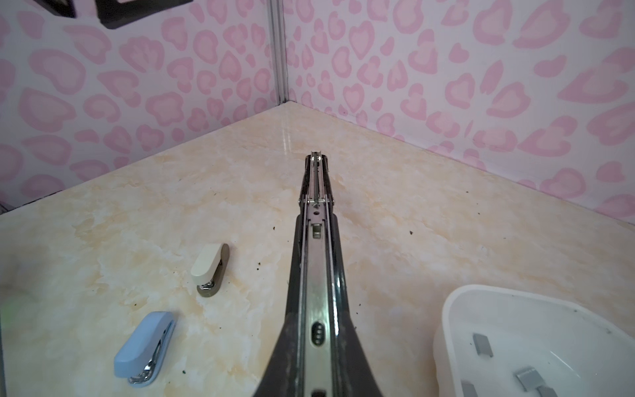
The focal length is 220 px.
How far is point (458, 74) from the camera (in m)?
0.463
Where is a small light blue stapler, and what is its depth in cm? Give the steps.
Pixel: (140, 356)
Edges: (130, 336), (164, 356)
Size in the image = sqrt((164 - 130)^2 + (356 - 336)^2) = 39 px
Physical size ≈ 4.0 cm
Depth = focal length * physical size / size in the image = 220 * 4.0 / 39 = 22.6 cm
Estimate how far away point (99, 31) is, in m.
0.446
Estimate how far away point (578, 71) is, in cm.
36.0
